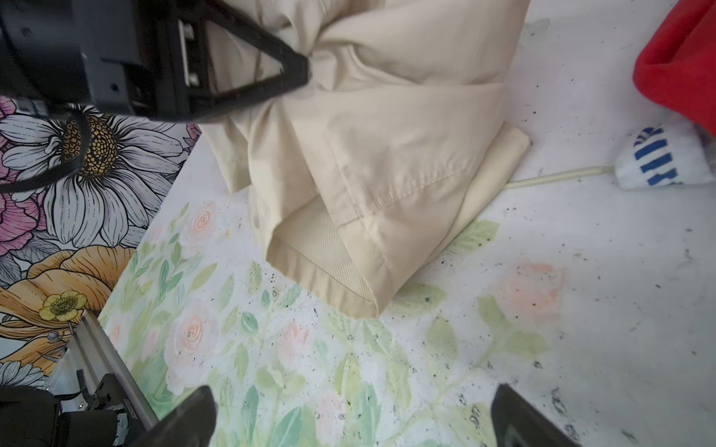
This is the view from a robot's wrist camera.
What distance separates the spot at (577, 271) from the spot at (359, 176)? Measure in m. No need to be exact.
~0.17 m
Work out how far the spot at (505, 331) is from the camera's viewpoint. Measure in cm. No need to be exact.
~20 cm
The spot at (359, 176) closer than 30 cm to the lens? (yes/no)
Yes
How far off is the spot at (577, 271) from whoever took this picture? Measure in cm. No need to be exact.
~20 cm
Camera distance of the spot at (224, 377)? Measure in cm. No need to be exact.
~31 cm
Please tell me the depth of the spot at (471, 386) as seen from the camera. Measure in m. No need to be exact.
~0.20 m
